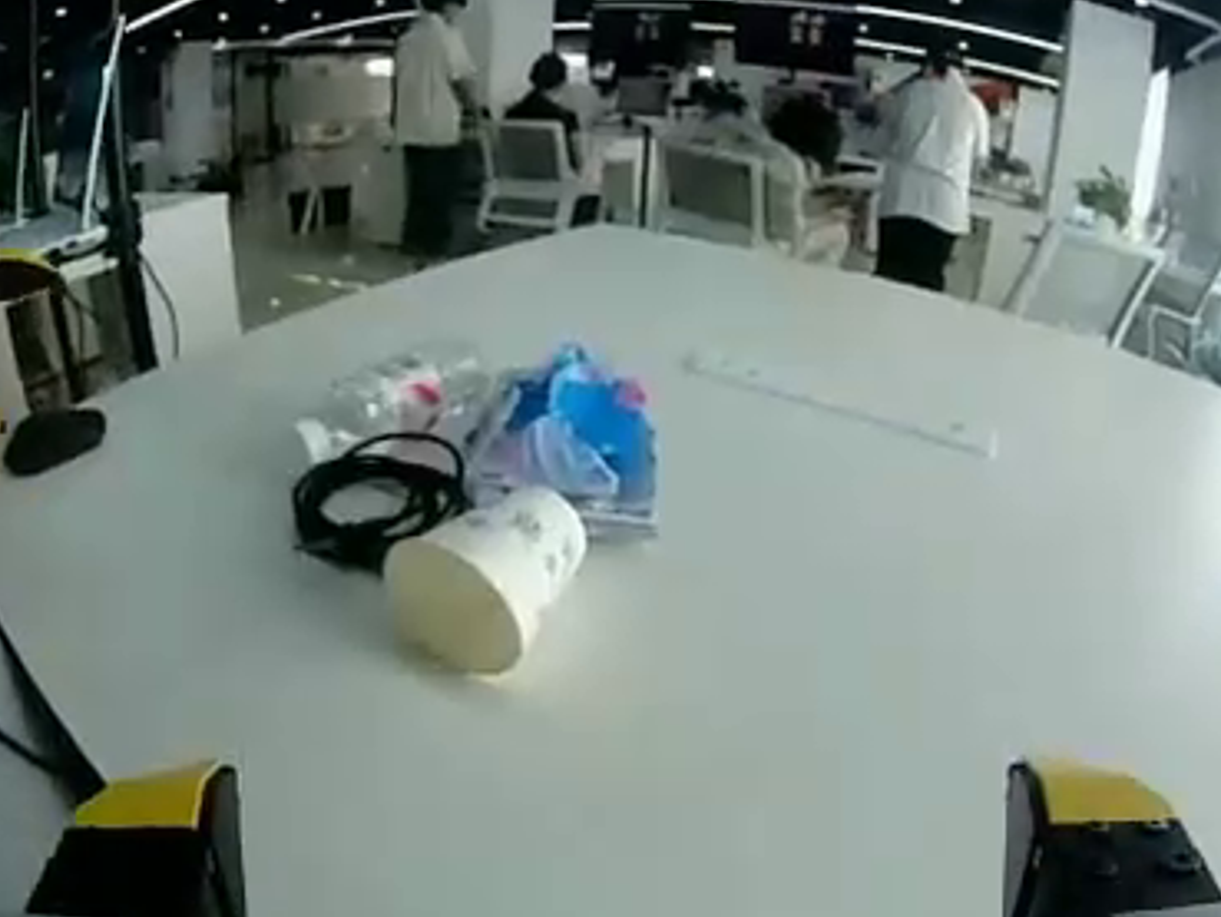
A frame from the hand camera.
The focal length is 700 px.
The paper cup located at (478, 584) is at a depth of 28.9 centimetres.
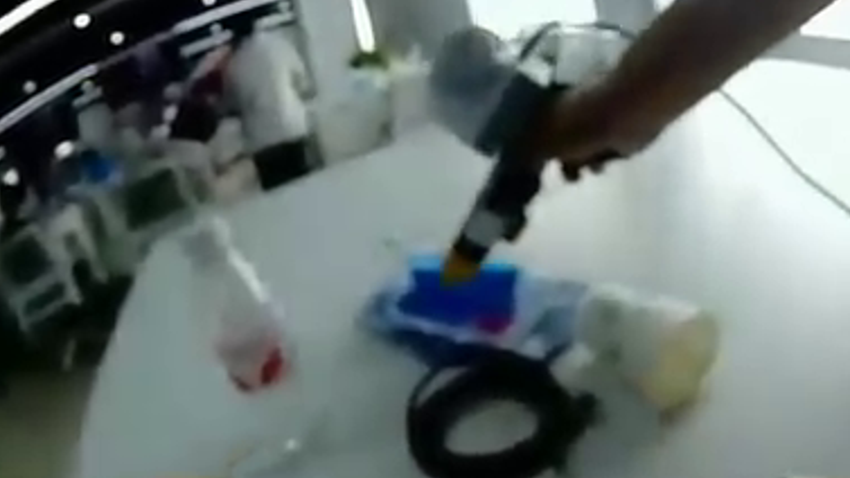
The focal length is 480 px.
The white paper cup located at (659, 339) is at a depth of 27.8 centimetres.
